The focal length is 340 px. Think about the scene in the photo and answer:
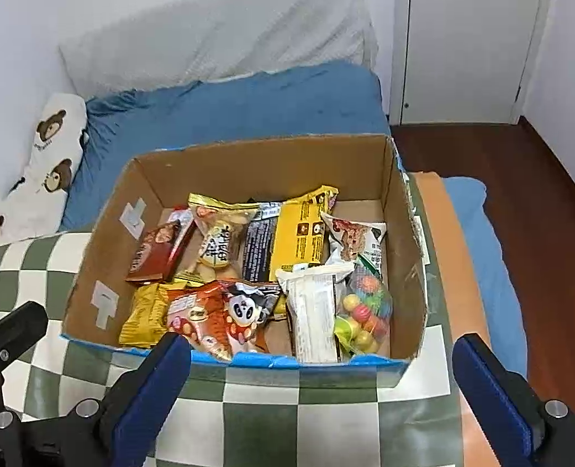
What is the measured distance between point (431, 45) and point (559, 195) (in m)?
1.027

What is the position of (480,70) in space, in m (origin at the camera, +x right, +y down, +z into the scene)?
(1.039, -0.914, 1.502)

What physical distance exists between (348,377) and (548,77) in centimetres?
199.7

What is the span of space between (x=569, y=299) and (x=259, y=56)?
5.750 feet

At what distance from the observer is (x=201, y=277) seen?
38.9cm

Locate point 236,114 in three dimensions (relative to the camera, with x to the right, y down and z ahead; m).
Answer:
(-0.202, -0.457, 1.253)

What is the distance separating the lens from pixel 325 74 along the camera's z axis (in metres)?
1.349

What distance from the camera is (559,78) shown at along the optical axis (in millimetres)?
1228

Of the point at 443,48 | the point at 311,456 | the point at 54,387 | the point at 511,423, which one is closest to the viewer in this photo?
the point at 511,423

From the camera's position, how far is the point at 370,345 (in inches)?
11.90

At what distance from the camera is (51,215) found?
102.2 centimetres

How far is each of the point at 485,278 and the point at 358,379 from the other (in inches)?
7.93

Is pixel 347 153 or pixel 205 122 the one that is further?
pixel 205 122

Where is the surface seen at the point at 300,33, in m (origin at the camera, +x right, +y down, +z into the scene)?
(0.042, -0.905, 1.353)

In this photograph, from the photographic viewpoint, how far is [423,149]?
167.0 cm

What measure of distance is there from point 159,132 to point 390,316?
4.032ft

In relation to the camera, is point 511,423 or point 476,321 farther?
point 476,321

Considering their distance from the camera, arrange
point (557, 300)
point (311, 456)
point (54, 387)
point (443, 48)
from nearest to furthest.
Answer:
point (311, 456), point (54, 387), point (557, 300), point (443, 48)

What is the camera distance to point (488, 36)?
4.351 ft

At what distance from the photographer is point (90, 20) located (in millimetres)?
1220

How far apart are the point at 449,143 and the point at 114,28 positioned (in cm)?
184.5

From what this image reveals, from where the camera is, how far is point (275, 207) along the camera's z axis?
41.6cm

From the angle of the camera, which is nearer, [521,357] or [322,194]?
[521,357]
